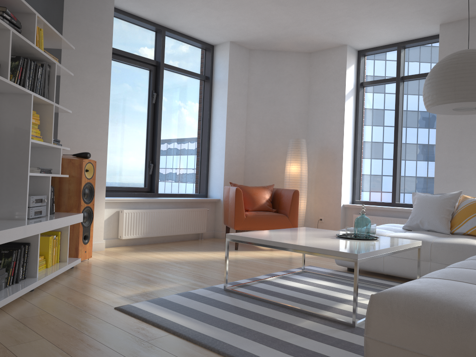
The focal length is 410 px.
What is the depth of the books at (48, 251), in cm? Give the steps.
Edges: (47, 235), (46, 268)
Actual size ≈ 27.8 cm
Size in pixels = √((47 − 46)² + (268 − 235)²) = 33 px
Distance = focal length × actual size ÷ size in pixels = 410 × 27.8 ÷ 33 = 345.4 cm
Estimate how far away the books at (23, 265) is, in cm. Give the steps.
Edges: (14, 241), (14, 283)
Actual size ≈ 30.5 cm
Size in pixels = 283 − 241 = 42 px
Distance = focal length × actual size ÷ size in pixels = 410 × 30.5 ÷ 42 = 297.7 cm
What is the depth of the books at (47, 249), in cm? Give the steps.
Edges: (47, 235), (46, 267)
Actual size ≈ 26.9 cm
Size in pixels = √((47 − 46)² + (267 − 235)²) = 32 px
Distance = focal length × actual size ÷ size in pixels = 410 × 26.9 ÷ 32 = 344.7 cm
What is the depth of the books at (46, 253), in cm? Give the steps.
Edges: (47, 235), (46, 268)
Actual size ≈ 26.9 cm
Size in pixels = √((47 − 46)² + (268 − 235)²) = 33 px
Distance = focal length × actual size ÷ size in pixels = 410 × 26.9 ÷ 33 = 334.2 cm
